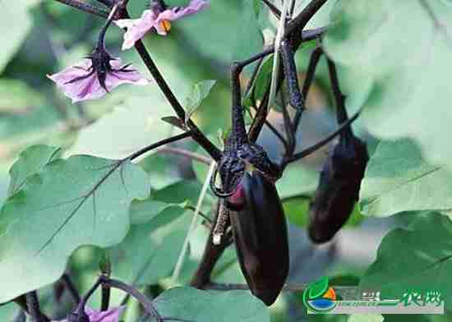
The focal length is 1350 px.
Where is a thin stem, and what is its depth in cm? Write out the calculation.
Position in the image: (175, 101)
Opposite edges: (124, 14), (216, 160)
Size in pixels = sqrt((216 - 124)^2 + (160 - 14)^2) = 173 px
Actual size: about 10.6 cm
Distance from the camera = focal length * actual size / size in pixels = 1350 * 10.6 / 173 = 82.7 cm
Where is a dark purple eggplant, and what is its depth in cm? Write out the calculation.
Position in the image: (260, 236)
Opposite edges: (253, 172), (269, 304)
Size in pixels = sqrt((269 - 253)^2 + (304 - 172)^2) = 133 px
Actual size: about 8.2 cm
Distance from the camera = focal length * actual size / size in pixels = 1350 * 8.2 / 133 = 83.2 cm
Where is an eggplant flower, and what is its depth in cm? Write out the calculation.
Position in the image: (95, 76)
Opposite edges: (49, 78), (136, 71)
Size in pixels = sqrt((136 - 49)^2 + (78 - 71)^2) = 87 px
Actual size: about 5.4 cm
Distance from the camera = focal length * actual size / size in pixels = 1350 * 5.4 / 87 = 83.8 cm
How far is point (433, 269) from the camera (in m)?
0.883
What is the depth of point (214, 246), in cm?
90.0
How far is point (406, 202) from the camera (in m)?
0.838
